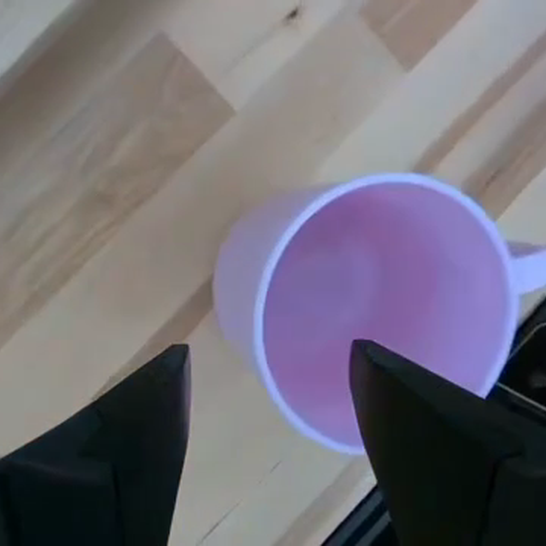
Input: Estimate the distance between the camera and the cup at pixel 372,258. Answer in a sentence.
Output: It's 0.223 meters away.
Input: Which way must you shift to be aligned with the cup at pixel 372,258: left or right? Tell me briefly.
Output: From what I can see, right.
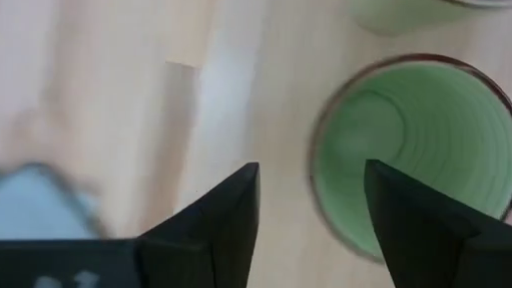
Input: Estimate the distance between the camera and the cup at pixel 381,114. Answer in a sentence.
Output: It's 0.270 meters away.
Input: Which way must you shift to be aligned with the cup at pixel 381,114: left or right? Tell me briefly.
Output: From what I can see, right.
